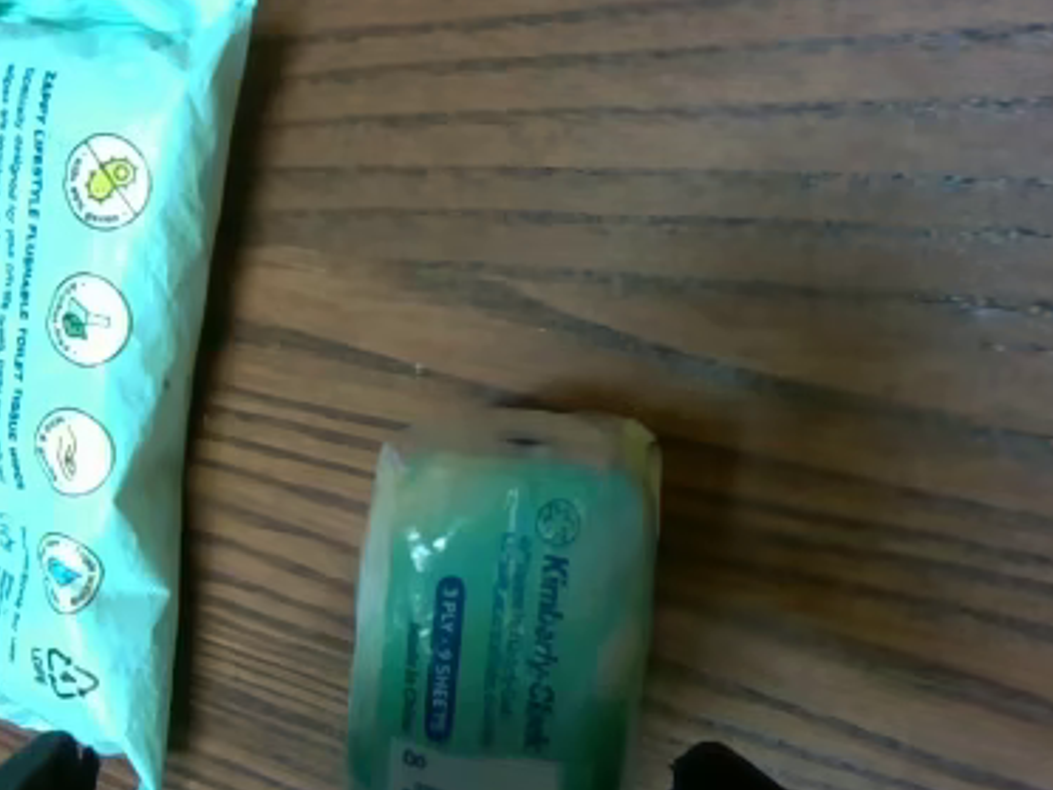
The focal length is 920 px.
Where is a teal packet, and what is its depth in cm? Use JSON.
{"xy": [508, 564], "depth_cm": 8.0}
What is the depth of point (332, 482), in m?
0.144
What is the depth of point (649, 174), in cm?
12.2
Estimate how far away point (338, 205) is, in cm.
13.9
